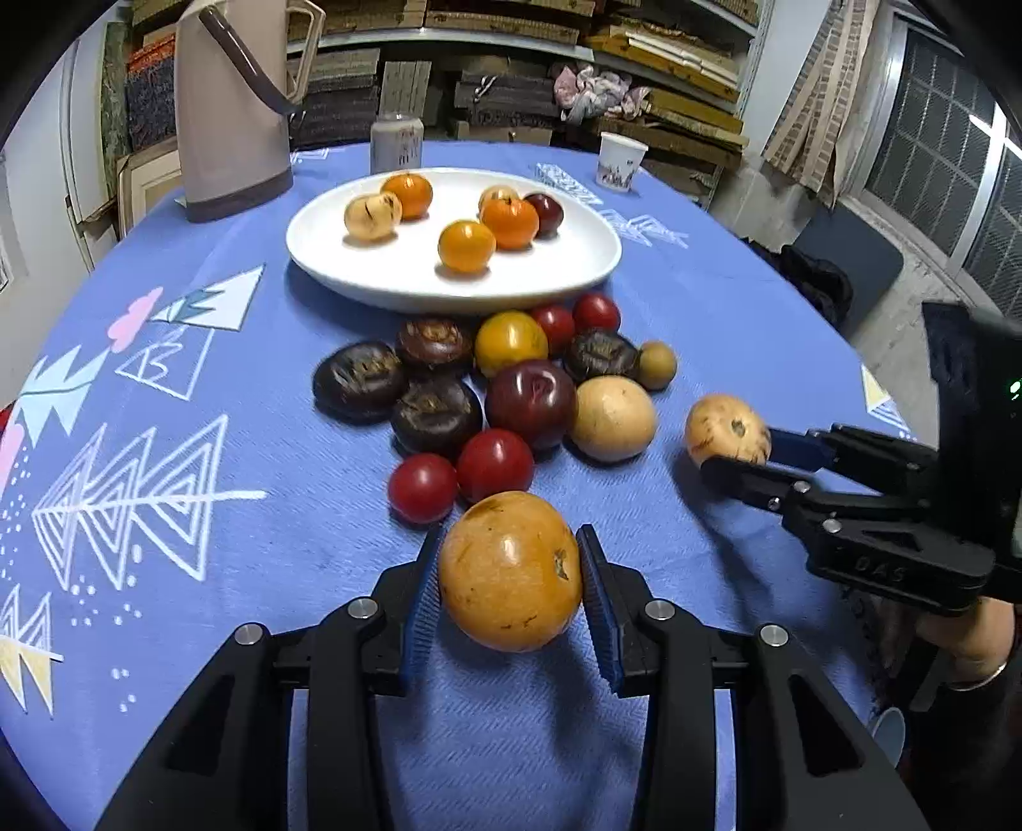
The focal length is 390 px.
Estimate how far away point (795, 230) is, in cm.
113.7
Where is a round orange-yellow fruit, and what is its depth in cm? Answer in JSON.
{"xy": [511, 576], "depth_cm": 8.9}
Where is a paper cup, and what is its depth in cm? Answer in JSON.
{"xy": [621, 163], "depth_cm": 45.6}
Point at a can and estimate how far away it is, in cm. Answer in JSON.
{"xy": [396, 144], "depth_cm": 35.2}
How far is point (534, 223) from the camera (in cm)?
27.6
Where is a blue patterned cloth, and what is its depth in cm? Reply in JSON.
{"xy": [192, 576], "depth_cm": 11.6}
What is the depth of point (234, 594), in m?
0.118
